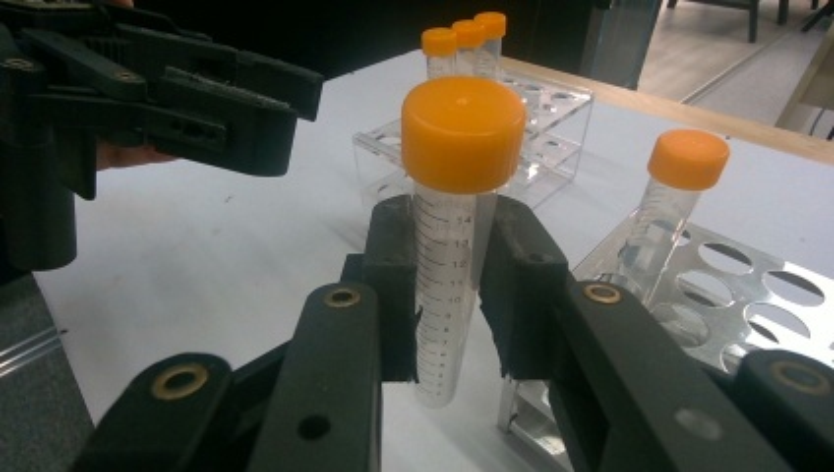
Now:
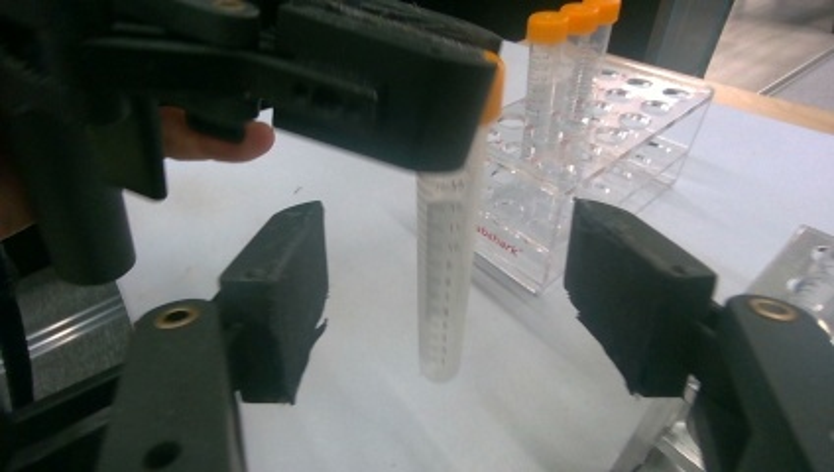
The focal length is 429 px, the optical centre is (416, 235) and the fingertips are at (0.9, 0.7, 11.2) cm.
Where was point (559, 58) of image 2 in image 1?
[453, 68]
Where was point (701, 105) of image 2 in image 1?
[582, 107]
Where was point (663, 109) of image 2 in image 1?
[552, 111]
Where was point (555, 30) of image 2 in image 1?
[445, 44]
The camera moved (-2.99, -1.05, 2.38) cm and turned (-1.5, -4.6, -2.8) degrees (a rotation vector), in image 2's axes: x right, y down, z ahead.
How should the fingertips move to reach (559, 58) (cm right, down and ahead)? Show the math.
In image 1: (453, 68)
Lens distortion: small
With the camera's turn undone = (453, 68) rotated by (1.5, 4.6, 2.8) degrees = (497, 56)
Disparity in x = 497 − 559 = -62 px
Pixels from centre = 497 − 416 = 81 px
Depth = (focal length × move right − pixels from centre × move ahead) ÷ disparity = (429 × (-2.99) − 81 × 2.38) ÷ (-62) = (-1282.71 − 192.78) ÷ (-62) = -1475.49 ÷ (-62) = 23.8 cm
Right of the camera ≈ 8.0 cm
Down from the camera ≈ -9.9 cm
From the fingertips = (right, down, depth) − fingertips = (8.0, -9.9, 23.8) − (0.9, 0.7, 11.2) = (7.1, -10.6, 12.6) cm
Between the fingers? no
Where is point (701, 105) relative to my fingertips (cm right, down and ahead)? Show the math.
In image 1: (582, 107)
Lens distortion: small
With the camera's turn undone = (582, 107) rotated by (1.5, 4.6, 2.8) degrees = (631, 99)
Disparity in x = 631 − 701 = -70 px
Pixels from centre = 631 − 416 = 215 px
Depth = (focal length × move right − pixels from centre × move ahead) ÷ disparity = (429 × (-2.99) − 215 × 2.38) ÷ (-70) = (-1282.71 − 511.7) ÷ (-70) = -1794.41 ÷ (-70) = 25.6 cm
Right of the camera ≈ 17.2 cm
Down from the camera ≈ -7.9 cm
From the fingertips = (right, down, depth) − fingertips = (17.2, -7.9, 25.6) − (0.9, 0.7, 11.2) = (16.3, -8.6, 14.4) cm
Between the fingers? no
